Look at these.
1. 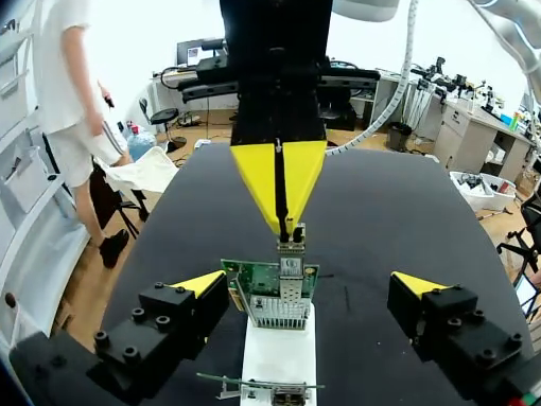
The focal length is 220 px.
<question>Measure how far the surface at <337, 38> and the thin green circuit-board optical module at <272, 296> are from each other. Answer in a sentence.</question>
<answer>The distance is about 2.79 m.</answer>
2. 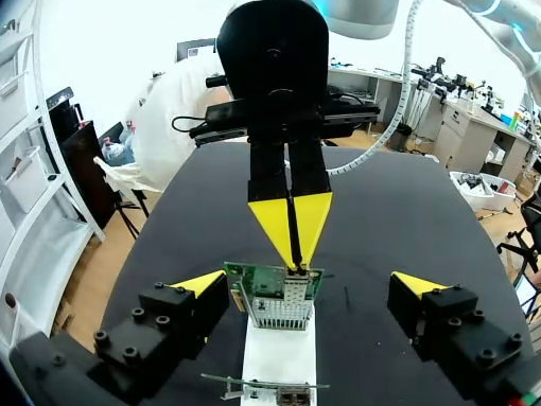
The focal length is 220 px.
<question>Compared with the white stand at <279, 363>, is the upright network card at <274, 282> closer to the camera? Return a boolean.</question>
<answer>True</answer>
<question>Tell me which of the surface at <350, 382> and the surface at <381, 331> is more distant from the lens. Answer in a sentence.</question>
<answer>My answer is the surface at <381, 331>.</answer>
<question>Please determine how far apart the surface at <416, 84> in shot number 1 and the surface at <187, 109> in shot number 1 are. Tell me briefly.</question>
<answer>About 2.94 m, straight-line.</answer>
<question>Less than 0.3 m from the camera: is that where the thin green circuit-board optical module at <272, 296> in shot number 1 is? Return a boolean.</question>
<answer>True</answer>
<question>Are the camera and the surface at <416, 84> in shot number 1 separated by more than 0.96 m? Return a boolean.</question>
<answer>True</answer>
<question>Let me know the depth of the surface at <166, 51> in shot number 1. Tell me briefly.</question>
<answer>Around 2.20 m.</answer>
